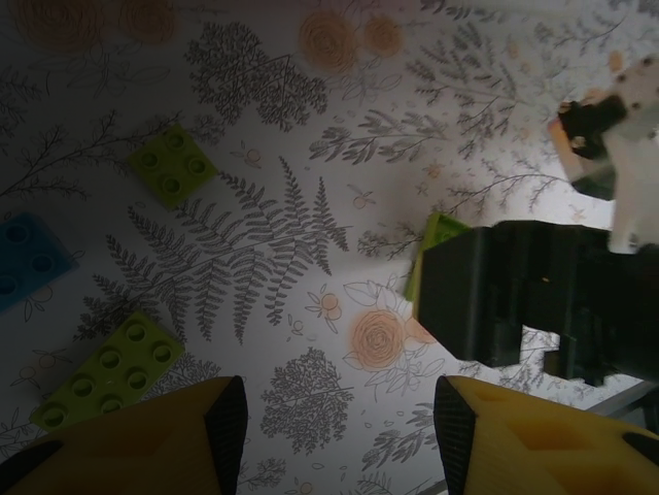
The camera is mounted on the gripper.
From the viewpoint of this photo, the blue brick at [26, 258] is 176 mm away.
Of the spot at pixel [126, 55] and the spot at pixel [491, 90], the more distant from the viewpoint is the spot at pixel [491, 90].
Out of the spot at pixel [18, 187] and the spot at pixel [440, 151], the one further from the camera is the spot at pixel [440, 151].
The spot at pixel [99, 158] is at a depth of 205 mm.
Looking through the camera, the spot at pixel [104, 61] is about 207 mm away.
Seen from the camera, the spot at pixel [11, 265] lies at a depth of 174 mm.
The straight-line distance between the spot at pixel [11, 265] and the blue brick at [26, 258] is 6 mm.
